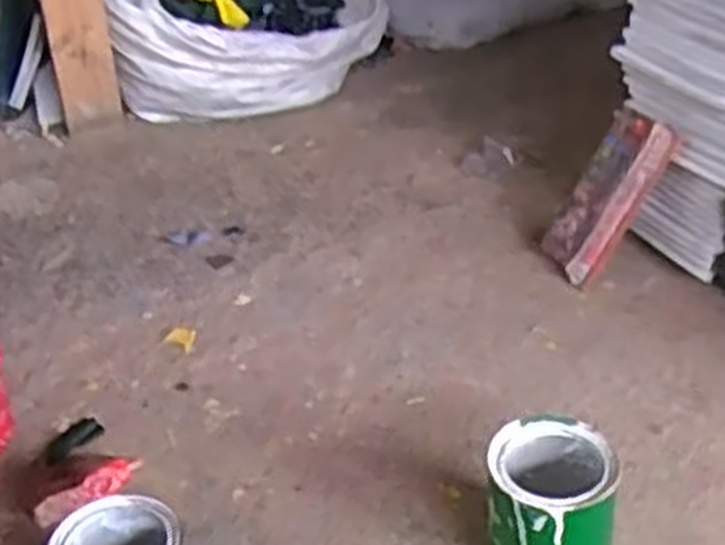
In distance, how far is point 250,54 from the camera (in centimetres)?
160.1

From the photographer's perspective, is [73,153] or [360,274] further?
[73,153]

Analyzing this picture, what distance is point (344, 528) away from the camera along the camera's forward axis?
3.240 feet

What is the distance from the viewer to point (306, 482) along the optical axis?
1.036 m

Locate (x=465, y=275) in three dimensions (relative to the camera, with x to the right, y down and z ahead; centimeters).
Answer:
(13.0, 0.4, 130.7)

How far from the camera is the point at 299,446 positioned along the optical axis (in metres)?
1.079

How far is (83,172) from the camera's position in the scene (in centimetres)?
157.9

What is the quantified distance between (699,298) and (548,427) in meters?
0.420

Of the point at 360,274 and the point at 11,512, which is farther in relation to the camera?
the point at 360,274

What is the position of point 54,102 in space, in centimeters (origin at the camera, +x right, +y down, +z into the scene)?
(-51.8, -28.5, 171.5)

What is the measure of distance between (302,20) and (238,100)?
0.594ft

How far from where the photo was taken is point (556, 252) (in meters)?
1.292

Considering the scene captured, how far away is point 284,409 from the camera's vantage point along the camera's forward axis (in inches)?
44.21

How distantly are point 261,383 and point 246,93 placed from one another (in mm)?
637

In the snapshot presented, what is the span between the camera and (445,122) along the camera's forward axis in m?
1.704

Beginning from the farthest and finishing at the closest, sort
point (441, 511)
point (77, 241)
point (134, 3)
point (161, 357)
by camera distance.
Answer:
point (134, 3)
point (77, 241)
point (161, 357)
point (441, 511)

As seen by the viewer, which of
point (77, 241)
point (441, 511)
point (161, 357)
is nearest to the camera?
point (441, 511)

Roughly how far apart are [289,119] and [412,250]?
462 mm

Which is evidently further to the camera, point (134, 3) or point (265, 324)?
point (134, 3)

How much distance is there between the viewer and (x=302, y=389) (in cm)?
114.5

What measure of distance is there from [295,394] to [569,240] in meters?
0.398

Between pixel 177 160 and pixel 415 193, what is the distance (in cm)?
38.5

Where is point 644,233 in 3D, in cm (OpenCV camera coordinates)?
(34.6, -4.7, 126.9)
